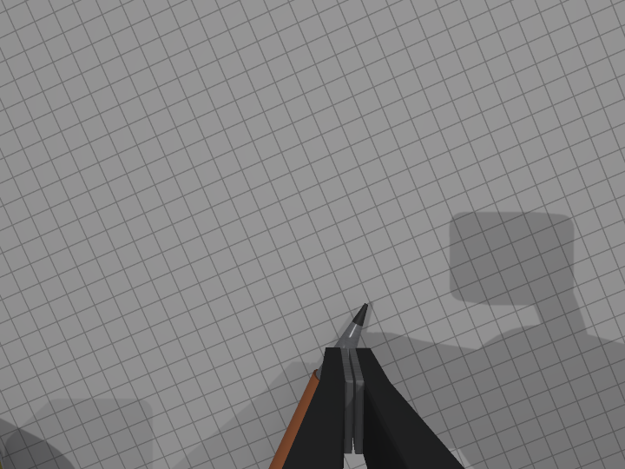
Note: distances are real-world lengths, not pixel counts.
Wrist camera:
The distance separating point column 271, row 125 and point column 432, row 243 is roughly 85 mm.
As the crow flies, point column 69, row 123 to point column 64, row 373 is 109 mm.
The distance between the lens and point column 271, row 125 is 158 mm.
The actual distance between point column 136, row 428 and point column 581, row 344 is close to 197 mm.
